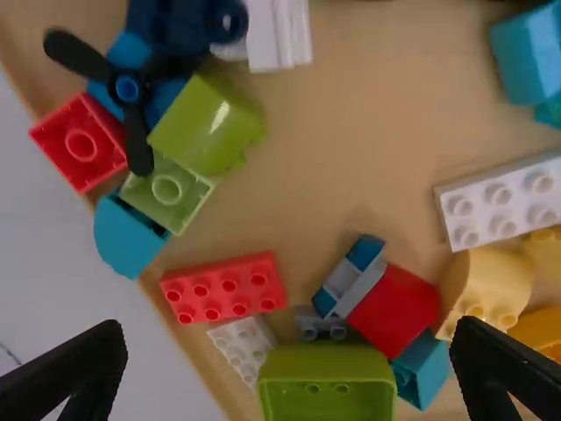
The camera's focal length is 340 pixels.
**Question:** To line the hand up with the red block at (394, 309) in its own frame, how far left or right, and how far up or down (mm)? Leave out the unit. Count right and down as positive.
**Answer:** 50, 40

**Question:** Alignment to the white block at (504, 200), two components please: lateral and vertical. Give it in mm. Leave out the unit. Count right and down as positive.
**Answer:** 98, -10

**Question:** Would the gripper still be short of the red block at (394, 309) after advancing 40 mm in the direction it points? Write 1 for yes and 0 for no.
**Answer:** 1

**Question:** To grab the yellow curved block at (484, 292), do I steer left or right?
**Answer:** right

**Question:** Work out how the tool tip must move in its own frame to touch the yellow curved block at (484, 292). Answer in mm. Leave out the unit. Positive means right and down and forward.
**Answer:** 94, 33, 59

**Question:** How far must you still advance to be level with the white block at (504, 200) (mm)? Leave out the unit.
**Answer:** 71

